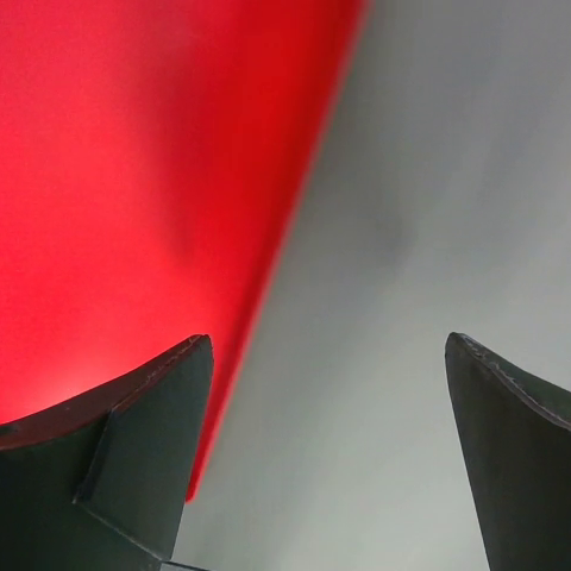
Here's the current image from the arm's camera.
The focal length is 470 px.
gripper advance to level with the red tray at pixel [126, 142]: 5.0cm.
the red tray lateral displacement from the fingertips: Left by 6.6cm.
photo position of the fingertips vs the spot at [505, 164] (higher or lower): Lower.
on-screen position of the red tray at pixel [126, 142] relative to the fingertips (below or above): Above.
